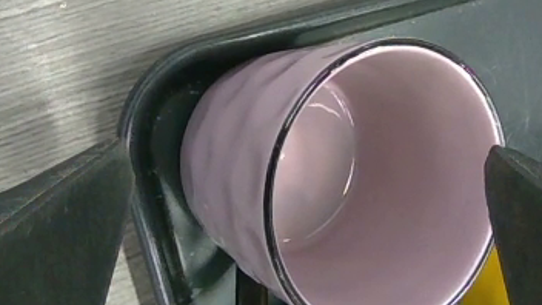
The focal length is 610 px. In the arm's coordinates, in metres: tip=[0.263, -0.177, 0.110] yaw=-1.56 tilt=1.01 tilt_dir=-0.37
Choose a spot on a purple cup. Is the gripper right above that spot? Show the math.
Purple cup: at (339, 176)
Spot straight below the gripper: (261, 147)
Offset right in the picture ≈ 0.067 m
Offset up in the picture ≈ -0.019 m
Picture right, in the arm's axes = (cos(yaw), sin(yaw)) = (cos(-1.56), sin(-1.56)) = (0.011, -1.000)
Picture up, in the arm's axes = (-sin(yaw), cos(yaw)) = (1.000, 0.011)
Move = offset right × picture right + offset up × picture up = 0.067 × (0.011, -1.000) + (-0.019) × (1.000, 0.011) = (-0.018, -0.067) m
Target = tip + move = (0.263, -0.177) + (-0.018, -0.067) = (0.245, -0.244) m
Length of the move = √((-0.018)² + (-0.067)²) = 0.069 m
Lined up (within 0.02 m)? 0.069 ≥ 0.02, so no
